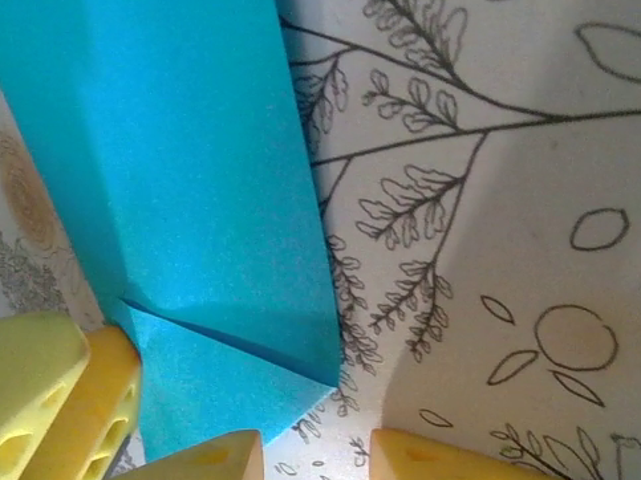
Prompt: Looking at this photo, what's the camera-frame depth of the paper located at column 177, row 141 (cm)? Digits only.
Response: 9.8

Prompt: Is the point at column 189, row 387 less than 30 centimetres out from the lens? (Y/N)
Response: Y

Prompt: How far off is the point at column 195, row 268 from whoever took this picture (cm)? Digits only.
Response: 11.0

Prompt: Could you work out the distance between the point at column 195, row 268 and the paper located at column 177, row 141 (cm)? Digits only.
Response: 2.7

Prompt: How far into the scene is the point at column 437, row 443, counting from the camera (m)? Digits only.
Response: 0.081

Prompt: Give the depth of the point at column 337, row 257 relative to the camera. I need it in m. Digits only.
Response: 0.082

